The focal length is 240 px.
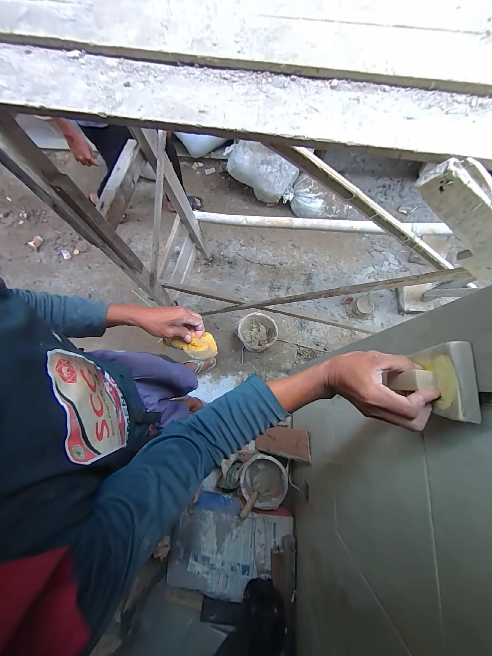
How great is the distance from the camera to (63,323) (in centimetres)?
42.9

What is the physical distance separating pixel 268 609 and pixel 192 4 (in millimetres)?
1808

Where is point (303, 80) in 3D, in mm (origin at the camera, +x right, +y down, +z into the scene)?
(86, -372, 357)

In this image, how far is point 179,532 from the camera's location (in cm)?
109.2

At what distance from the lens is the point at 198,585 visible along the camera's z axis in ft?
3.380

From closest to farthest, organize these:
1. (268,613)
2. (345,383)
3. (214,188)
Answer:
(345,383), (268,613), (214,188)

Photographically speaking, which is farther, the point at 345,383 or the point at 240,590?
the point at 240,590

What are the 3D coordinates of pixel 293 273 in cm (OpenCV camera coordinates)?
(33.1, -38.0, 165.2)

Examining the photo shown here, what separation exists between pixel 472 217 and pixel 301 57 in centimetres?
35.5

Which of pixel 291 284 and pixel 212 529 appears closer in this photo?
pixel 212 529

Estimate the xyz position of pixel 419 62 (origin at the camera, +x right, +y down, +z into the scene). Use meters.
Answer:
(0.242, -0.370, 0.329)

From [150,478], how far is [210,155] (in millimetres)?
2122

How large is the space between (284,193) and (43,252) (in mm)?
1765

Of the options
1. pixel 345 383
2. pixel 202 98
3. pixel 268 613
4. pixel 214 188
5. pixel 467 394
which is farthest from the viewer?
pixel 214 188

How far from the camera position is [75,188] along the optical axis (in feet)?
1.855

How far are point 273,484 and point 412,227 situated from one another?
4.566ft

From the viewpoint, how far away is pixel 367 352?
32.6cm

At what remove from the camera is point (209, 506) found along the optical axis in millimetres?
1162

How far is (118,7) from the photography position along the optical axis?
0.394 meters

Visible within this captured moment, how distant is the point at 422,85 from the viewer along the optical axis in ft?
1.086

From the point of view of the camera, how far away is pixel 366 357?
32.3 cm

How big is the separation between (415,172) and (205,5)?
1.864 meters

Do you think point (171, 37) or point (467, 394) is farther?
point (171, 37)
